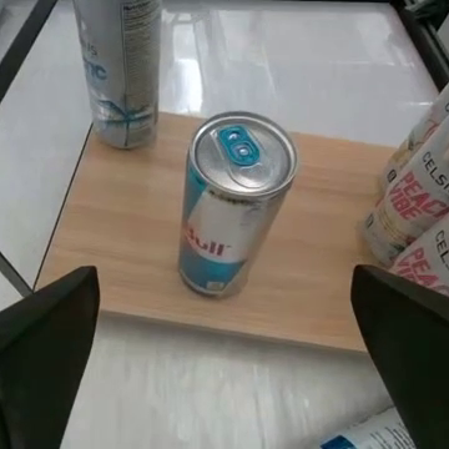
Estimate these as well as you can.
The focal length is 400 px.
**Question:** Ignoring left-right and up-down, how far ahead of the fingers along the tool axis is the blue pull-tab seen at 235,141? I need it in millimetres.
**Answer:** 105 millimetres

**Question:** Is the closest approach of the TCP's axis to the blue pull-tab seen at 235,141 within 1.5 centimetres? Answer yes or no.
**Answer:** no

